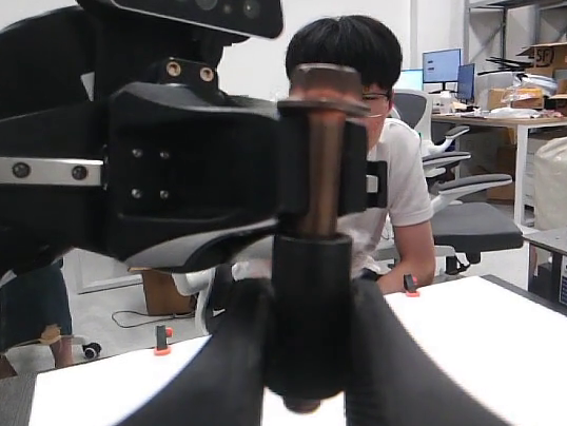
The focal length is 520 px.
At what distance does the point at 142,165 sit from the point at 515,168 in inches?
136.68

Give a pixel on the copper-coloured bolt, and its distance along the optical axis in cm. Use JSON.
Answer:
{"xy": [323, 159], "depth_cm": 10.5}

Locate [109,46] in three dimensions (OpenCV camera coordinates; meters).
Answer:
(-0.064, -0.061, 0.189)

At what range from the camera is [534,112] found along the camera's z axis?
308.8 centimetres

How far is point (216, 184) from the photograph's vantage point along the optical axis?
127 millimetres

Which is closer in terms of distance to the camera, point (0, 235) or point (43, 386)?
point (0, 235)

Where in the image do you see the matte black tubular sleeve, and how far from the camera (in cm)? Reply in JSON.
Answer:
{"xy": [305, 303], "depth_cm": 10.5}

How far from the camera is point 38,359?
1873mm

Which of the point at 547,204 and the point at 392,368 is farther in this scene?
the point at 547,204

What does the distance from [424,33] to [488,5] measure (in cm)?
68.4

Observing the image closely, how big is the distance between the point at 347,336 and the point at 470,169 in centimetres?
371.7

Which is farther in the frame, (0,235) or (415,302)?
(415,302)

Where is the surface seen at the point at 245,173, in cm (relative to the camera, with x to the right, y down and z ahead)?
(-0.9, -0.9, 11.5)

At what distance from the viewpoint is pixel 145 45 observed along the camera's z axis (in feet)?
0.636

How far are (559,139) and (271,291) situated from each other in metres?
3.362

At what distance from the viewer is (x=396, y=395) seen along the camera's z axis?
0.074m

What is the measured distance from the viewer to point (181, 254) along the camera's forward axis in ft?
0.519

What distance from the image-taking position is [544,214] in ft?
9.871

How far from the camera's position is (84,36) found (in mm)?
195
